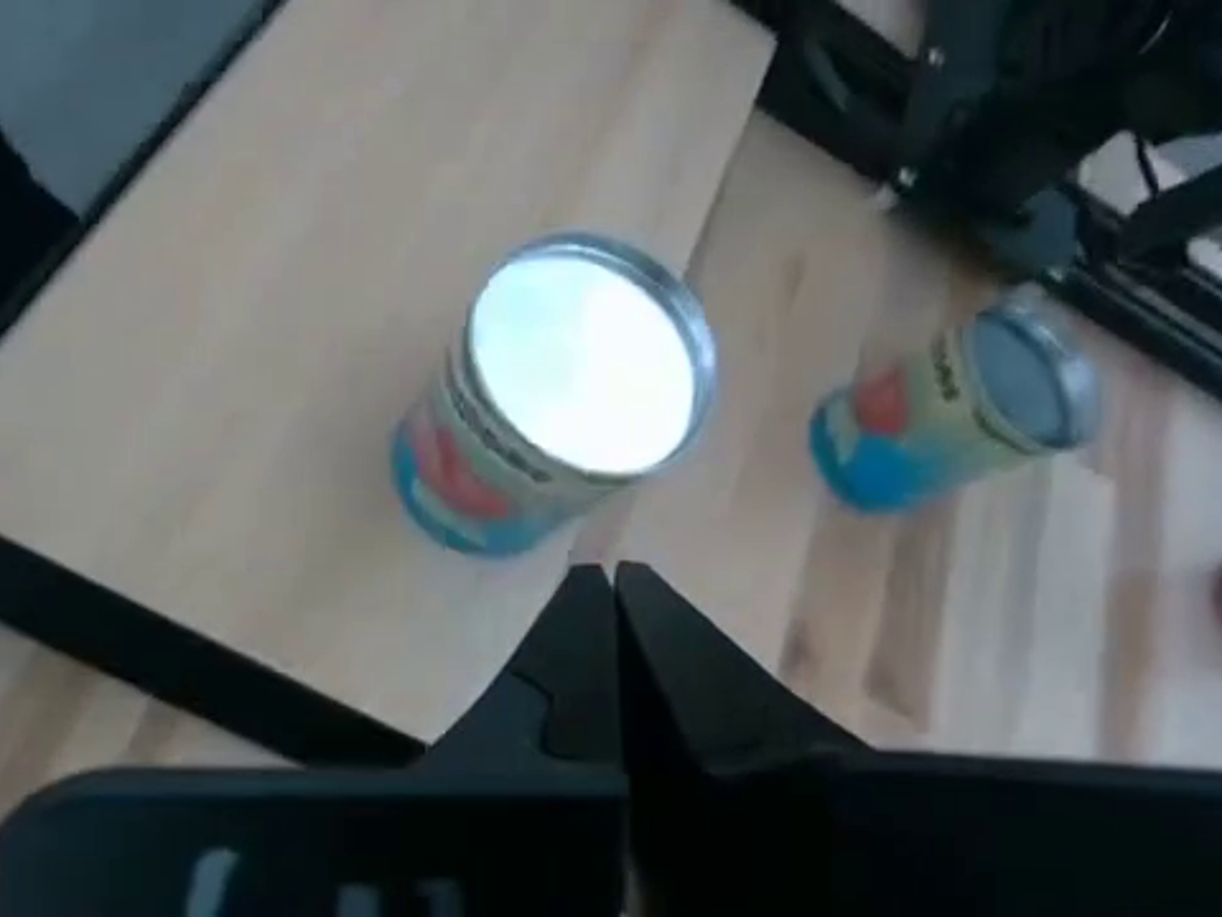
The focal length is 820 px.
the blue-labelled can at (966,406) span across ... 5.5 centimetres
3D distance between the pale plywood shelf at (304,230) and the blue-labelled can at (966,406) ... 25.8 centimetres
